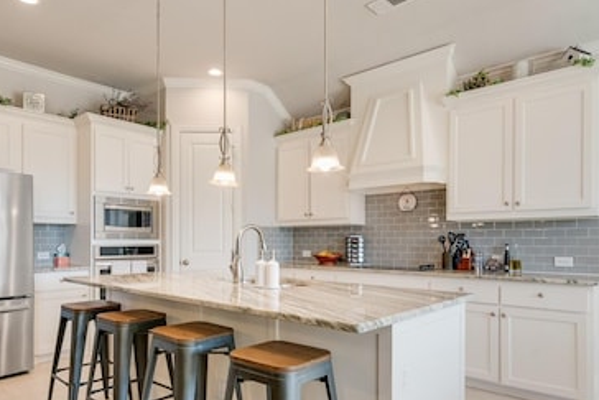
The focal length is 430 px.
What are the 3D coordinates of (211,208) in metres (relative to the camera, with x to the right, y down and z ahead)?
(-0.98, 0.11, 4.71)

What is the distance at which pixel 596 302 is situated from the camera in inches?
124

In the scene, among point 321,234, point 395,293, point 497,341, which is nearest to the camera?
point 395,293

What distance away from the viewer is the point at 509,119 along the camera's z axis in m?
3.63

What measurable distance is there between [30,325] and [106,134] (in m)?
1.98

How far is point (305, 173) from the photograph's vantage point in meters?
4.95

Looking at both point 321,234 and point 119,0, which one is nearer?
point 119,0

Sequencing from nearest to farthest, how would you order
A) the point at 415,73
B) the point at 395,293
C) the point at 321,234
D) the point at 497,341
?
1. the point at 395,293
2. the point at 497,341
3. the point at 415,73
4. the point at 321,234

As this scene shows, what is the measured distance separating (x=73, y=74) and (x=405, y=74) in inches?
138

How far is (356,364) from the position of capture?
5.65 feet

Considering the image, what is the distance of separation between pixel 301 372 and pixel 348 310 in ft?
1.01

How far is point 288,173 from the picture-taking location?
5.08m

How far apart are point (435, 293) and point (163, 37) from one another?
3.19m

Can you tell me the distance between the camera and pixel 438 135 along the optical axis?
401 centimetres

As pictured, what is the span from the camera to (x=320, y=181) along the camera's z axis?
190 inches

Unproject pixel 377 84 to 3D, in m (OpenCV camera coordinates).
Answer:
(0.75, -1.10, 4.41)

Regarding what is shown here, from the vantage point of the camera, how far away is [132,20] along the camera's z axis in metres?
3.63

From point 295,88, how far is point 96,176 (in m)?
2.36

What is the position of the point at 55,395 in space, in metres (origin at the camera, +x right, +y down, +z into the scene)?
(-1.89, 1.51, 3.07)

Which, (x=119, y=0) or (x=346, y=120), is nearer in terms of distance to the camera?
(x=119, y=0)

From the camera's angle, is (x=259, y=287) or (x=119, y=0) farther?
(x=119, y=0)

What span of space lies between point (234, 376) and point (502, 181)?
2.86m

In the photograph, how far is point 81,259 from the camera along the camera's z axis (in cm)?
424
